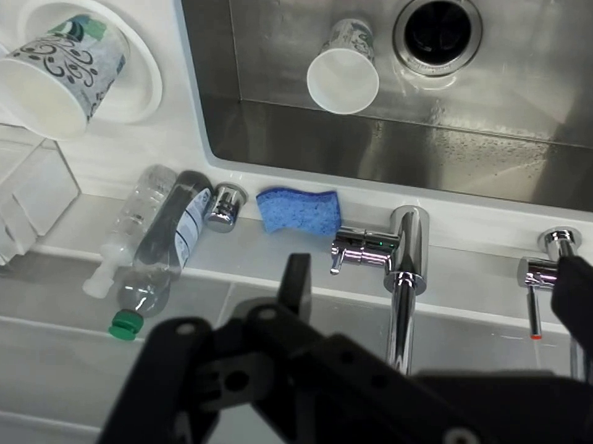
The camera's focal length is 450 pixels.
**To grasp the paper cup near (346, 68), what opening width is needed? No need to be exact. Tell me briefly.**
Best guess: 8 centimetres.

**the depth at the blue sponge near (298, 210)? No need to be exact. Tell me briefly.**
About 62 centimetres from the camera.

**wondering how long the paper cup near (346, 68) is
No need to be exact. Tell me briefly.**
12 centimetres, roughly.

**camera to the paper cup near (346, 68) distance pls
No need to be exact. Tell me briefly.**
55 centimetres.

